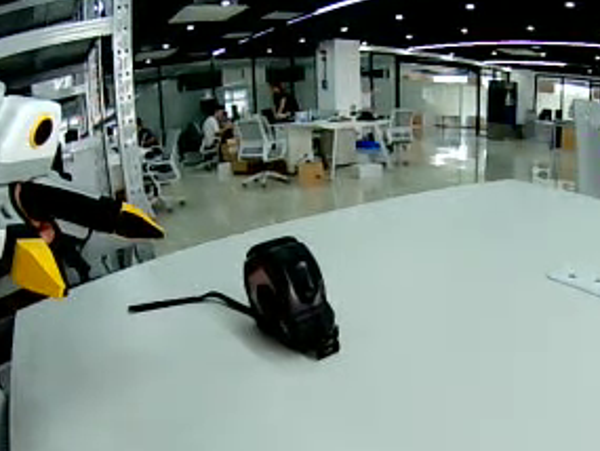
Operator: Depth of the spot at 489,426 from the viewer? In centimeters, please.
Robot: around 24 centimeters
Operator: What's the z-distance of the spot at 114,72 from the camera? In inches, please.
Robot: around 38 inches
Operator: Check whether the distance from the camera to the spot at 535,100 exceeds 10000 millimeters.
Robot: no
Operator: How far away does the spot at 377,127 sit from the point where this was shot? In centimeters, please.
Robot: around 481 centimeters
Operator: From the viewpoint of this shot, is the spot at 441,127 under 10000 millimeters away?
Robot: yes
